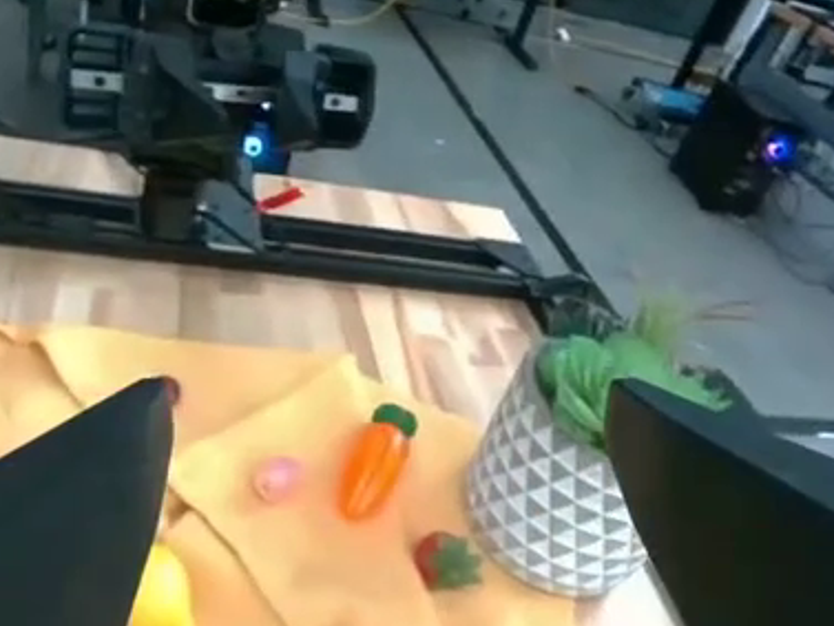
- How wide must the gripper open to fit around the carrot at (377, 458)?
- approx. 3.5 cm
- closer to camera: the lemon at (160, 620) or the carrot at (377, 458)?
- the lemon
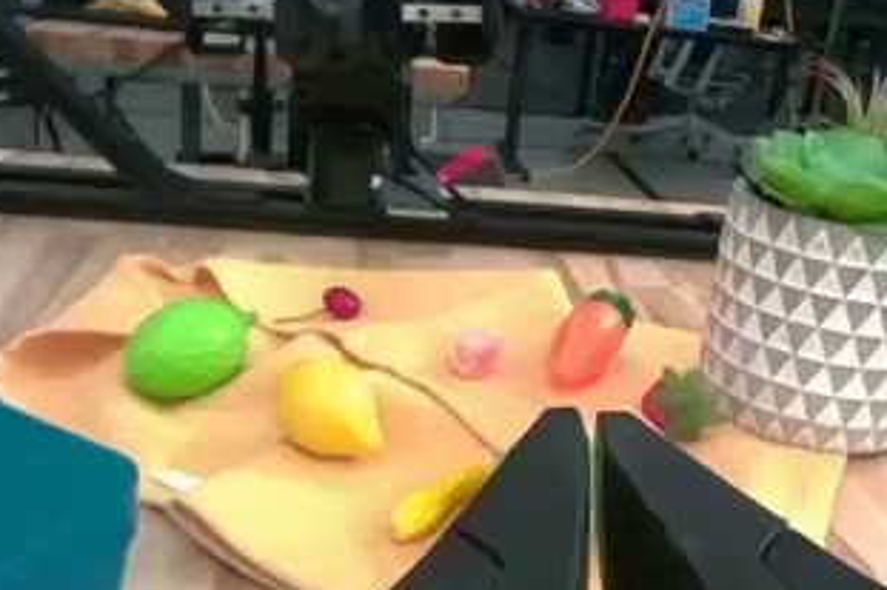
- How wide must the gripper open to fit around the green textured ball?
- approx. 5.7 cm
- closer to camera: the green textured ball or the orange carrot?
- the green textured ball
